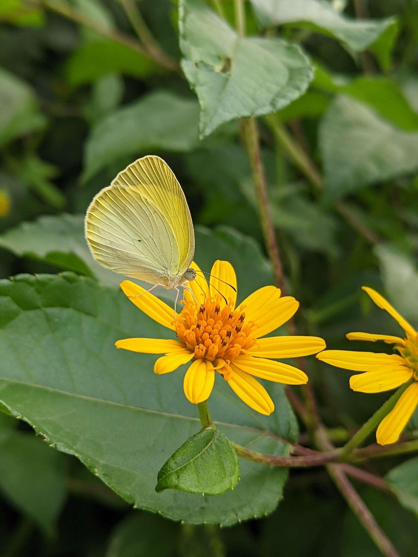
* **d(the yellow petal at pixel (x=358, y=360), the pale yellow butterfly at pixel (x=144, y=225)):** 48 millimetres.
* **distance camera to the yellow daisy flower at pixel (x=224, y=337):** 123 millimetres.
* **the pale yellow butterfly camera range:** 147 millimetres.
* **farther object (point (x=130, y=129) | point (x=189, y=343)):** Point (x=130, y=129).
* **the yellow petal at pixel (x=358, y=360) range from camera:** 121 millimetres.
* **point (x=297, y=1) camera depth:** 159 millimetres.
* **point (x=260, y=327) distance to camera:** 129 millimetres.
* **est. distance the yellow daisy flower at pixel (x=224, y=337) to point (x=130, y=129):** 67 millimetres.
